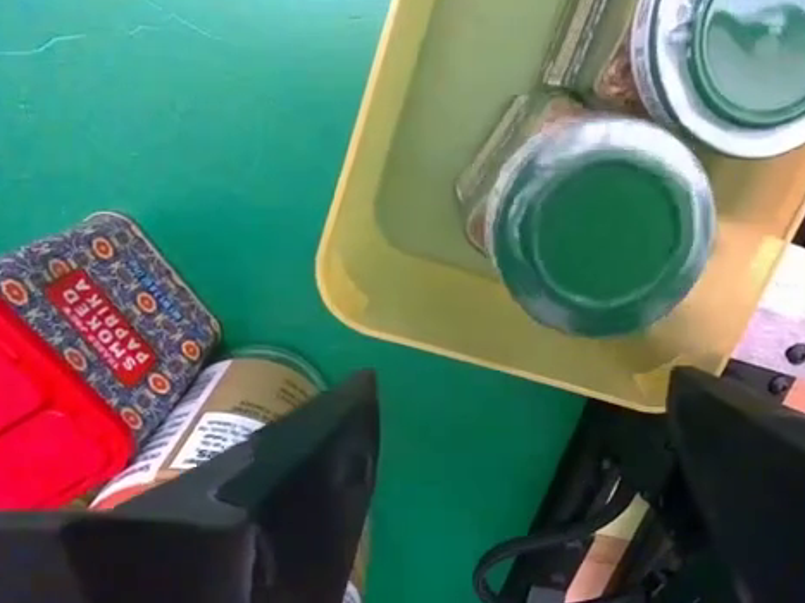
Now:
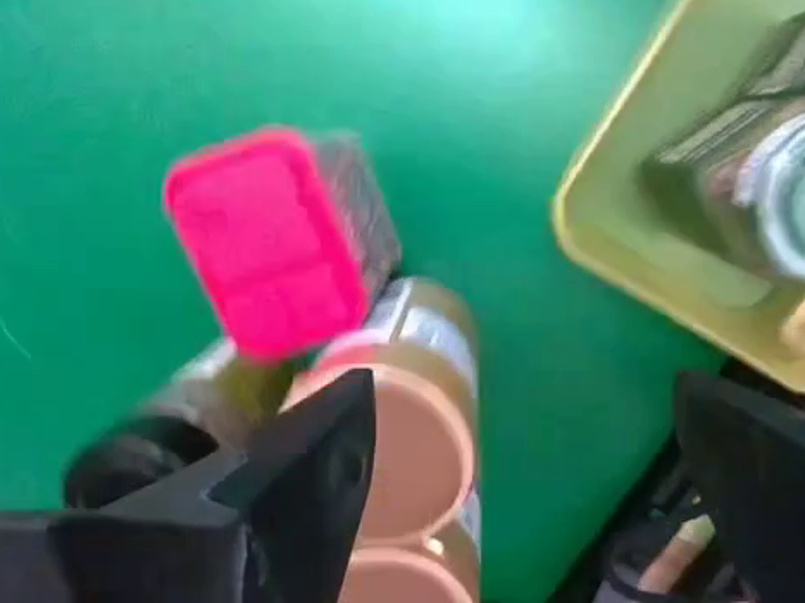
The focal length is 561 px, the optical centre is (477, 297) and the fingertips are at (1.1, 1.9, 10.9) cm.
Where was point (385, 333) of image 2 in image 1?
[152, 469]
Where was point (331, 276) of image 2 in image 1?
[70, 424]
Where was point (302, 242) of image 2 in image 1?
[17, 396]
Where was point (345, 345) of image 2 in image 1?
[109, 490]
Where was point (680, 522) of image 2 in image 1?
[591, 533]
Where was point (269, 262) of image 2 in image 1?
out of view
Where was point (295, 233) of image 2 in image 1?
[5, 389]
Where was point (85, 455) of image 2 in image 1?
out of view
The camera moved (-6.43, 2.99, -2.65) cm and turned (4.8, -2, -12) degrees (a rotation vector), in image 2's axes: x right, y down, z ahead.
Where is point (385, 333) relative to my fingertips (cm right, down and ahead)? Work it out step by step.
Same point in image 1: (152, 469)
Lens distortion: small
Corrected for the turn = (152, 469) rotated by (-4.8, 2, 12) degrees = (137, 447)
Shift in x = 137 - 385 = -248 px
Pixels from centre = 137 - 477 = -340 px
Depth = (focal length × move right - pixels from centre × move ahead) / shift = (561 × (-6.43) - (-340) × (-2.65)) / (-248) = (-3607.23 - 901) / (-248) = -4508.23 / (-248) = 18.2 cm
Right of the camera = (x - centre x) × depth / focal length = (385 - 477) × 18.2 / 561 = -3.0 cm
Down from the camera = (y - centre y) × depth / focal length = (333 - 297) × 18.2 / 561 = 1.2 cm
Offset = (right, down, depth) - fingertips = (-3.0, 1.2, 18.2) - (1.1, 1.9, 10.9) = (-4.1, -0.7, 7.3) cm
Would closing now pinch that exact spot? no
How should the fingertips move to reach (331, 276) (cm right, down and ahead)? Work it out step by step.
Same point in image 1: (70, 424)
Lens distortion: small
Corrected for the turn = (70, 424) rotated by (-4.8, 2, 12) degrees = (71, 385)
Shift in x = 71 - 331 = -260 px
Pixels from centre = 71 - 477 = -406 px
Depth = (focal length × move right - pixels from centre × move ahead) / shift = (561 × (-6.43) - (-406) × (-2.65)) / (-260) = (-3607.23 - 1075.9) / (-260) = -4683.13 / (-260) = 18.0 cm
Right of the camera = (x - centre x) × depth / focal length = (331 - 477) × 18.0 / 561 = -4.7 cm
Down from the camera = (y - centre y) × depth / focal length = (276 - 297) × 18.0 / 561 = -0.7 cm
Offset = (right, down, depth) - fingertips = (-4.7, -0.7, 18.0) - (1.1, 1.9, 10.9) = (-5.8, -2.6, 7.1) cm
Would closing now pinch that exact spot? no
